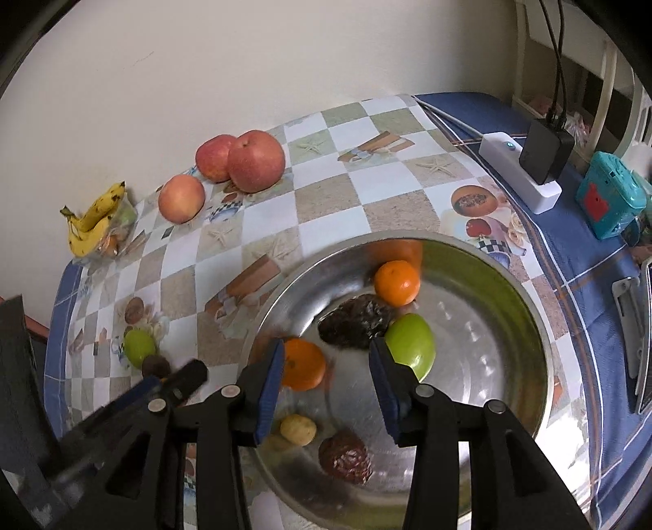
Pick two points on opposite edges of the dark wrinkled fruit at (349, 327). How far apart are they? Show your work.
True size ≈ 5.2 cm
Opposite edges: (331, 345), (381, 298)
Size in the image = √((381 - 331)² + (345 - 298)²) = 69 px
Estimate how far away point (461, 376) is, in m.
0.16
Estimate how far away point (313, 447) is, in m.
0.16
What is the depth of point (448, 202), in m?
0.21
